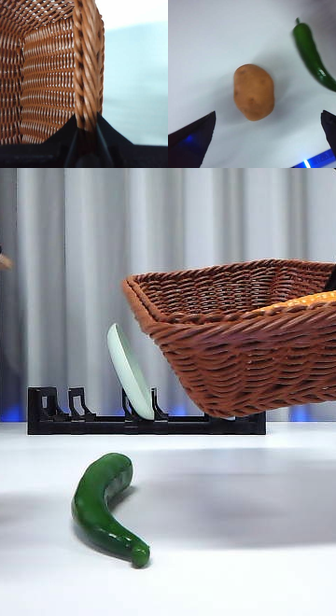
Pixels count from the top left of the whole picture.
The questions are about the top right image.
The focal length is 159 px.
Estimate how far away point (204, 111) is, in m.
0.279
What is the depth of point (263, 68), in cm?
28.8
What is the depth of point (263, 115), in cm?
22.6
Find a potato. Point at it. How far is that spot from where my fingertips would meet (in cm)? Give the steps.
Where the fingertips would meet: at (268, 116), depth ≈ 13.3 cm
Potato: at (253, 91), depth ≈ 21.7 cm
Ahead = object depth − fingertip depth = 21.7 − 13.3 = 8.4 cm
Right of the fingertips ≈ -2.1 cm
Down from the fingertips ≈ -1.7 cm
Straight-line distance = √(ahead² + right² + down²) = √(8.4² + (-2.1)² + (-1.7)²) = 8.8 cm
